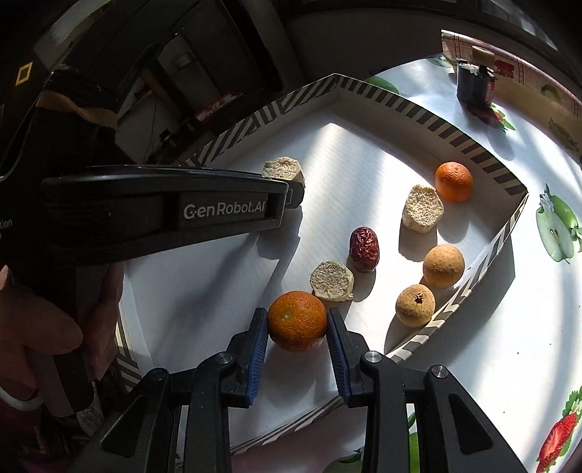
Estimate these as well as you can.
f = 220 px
**what depth is the orange at 297,320 at
a: 15 centimeters
b: 11 centimeters**
b

**what depth is point 161,330 at
a: 17 centimeters
b: 9 centimeters**
a

**what depth is point 451,338 at
a: 16 centimeters
b: 24 centimeters
c: 11 centimeters**
c

**what depth is point 259,404 at
a: 12 centimeters
b: 6 centimeters**
a

